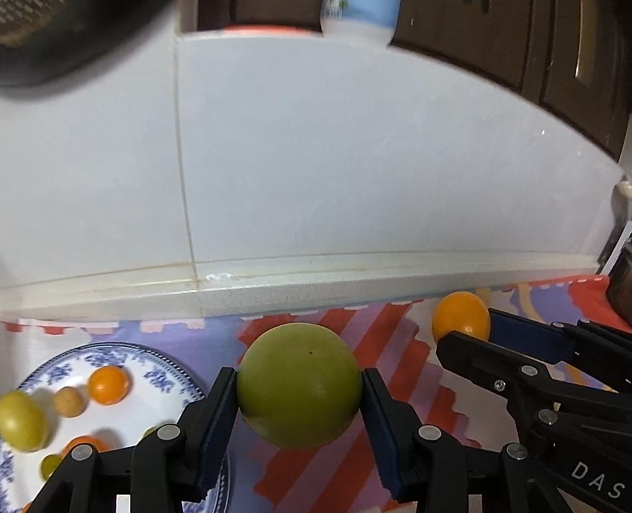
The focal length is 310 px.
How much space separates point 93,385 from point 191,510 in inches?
4.74

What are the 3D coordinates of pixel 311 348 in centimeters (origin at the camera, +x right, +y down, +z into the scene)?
(-0.1, 3.0, 9.7)

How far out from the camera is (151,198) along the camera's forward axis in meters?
0.206

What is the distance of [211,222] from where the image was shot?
0.765 feet

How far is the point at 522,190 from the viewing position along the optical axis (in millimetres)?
288

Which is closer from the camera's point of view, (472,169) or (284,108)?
(284,108)

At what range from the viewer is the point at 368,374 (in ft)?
0.346

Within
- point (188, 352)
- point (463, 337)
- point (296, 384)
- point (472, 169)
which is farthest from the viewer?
point (472, 169)

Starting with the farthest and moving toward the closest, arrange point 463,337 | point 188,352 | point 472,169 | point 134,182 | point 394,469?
1. point 472,169
2. point 188,352
3. point 134,182
4. point 463,337
5. point 394,469

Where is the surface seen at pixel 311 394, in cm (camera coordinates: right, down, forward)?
(-0.1, 4.3, 8.8)

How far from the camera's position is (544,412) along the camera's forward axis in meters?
0.066

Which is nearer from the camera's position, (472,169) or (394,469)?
(394,469)

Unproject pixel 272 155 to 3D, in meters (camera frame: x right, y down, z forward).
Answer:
(-0.031, -0.074, 0.215)

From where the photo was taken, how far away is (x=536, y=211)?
0.313 metres

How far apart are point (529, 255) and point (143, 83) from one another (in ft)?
1.546

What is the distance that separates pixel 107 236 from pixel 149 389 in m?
0.131

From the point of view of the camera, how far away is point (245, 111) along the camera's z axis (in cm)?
19.0

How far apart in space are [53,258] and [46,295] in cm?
4.5

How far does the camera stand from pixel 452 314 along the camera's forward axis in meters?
0.140

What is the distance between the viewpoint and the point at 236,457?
0.173 metres

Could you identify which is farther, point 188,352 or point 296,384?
point 188,352

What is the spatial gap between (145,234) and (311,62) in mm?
182

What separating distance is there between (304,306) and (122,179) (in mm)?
195
